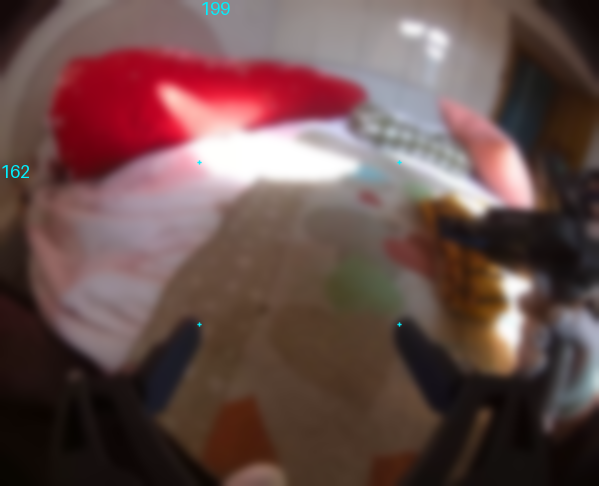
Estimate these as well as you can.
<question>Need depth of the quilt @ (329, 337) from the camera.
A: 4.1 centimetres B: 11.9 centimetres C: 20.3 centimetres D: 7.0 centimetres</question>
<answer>C: 20.3 centimetres</answer>
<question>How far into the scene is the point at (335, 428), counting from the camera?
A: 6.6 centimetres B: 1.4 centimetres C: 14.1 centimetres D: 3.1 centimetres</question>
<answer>C: 14.1 centimetres</answer>
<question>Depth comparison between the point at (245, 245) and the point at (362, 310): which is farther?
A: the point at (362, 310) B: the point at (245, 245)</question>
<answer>B: the point at (245, 245)</answer>
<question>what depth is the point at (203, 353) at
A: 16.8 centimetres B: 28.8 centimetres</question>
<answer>A: 16.8 centimetres</answer>
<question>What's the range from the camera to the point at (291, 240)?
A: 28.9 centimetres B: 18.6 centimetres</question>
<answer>A: 28.9 centimetres</answer>
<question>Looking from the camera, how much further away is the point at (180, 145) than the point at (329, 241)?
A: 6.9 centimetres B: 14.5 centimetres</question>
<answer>B: 14.5 centimetres</answer>
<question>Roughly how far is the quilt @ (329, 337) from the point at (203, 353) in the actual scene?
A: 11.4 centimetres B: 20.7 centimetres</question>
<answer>A: 11.4 centimetres</answer>
